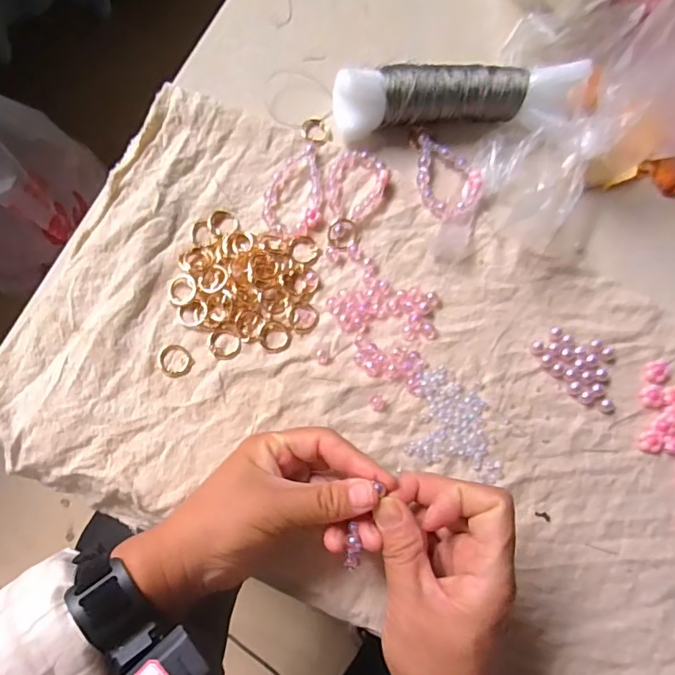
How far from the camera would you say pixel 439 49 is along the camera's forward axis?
0.467 m

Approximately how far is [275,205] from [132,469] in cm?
22.1

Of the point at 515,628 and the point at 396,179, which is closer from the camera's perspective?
the point at 515,628

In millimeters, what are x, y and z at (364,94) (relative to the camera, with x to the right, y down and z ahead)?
(14, -169, 409)

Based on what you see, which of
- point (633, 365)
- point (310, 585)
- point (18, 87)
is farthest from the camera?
point (18, 87)

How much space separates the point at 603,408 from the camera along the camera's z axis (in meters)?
0.406

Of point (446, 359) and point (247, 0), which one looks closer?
point (446, 359)

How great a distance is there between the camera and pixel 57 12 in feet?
2.787

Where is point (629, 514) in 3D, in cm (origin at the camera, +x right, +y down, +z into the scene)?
(19.8, 12.6, 38.5)

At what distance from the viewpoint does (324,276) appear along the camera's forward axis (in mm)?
399

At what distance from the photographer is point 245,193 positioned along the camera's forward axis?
40.7 centimetres

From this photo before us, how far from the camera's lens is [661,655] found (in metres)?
0.361

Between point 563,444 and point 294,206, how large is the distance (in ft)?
0.851

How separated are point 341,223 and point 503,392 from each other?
17.0cm

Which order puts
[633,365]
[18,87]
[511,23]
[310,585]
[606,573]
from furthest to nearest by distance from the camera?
[18,87], [511,23], [633,365], [606,573], [310,585]

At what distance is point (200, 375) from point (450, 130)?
10.80 inches

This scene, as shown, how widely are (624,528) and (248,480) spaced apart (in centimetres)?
26.7

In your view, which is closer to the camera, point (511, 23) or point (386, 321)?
point (386, 321)

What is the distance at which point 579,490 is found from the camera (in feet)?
1.257

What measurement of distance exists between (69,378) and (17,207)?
0.558 meters

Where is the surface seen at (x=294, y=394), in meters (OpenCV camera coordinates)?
(-0.032, 0.042, 0.367)

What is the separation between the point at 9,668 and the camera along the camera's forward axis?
23.0cm

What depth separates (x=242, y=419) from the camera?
356 mm
